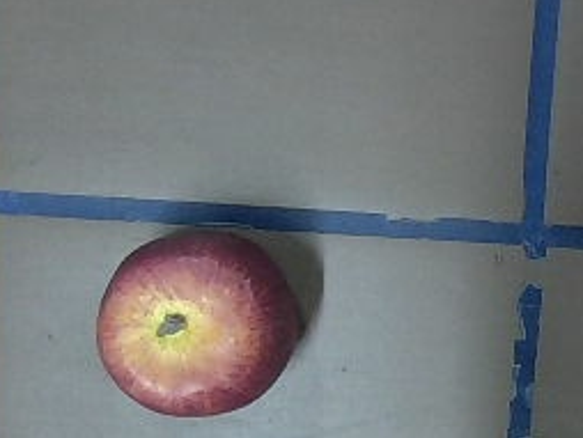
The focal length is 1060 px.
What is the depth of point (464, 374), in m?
0.465
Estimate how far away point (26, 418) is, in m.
0.475
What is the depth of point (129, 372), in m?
0.404
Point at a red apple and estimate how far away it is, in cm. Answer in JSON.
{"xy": [198, 329], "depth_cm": 40.2}
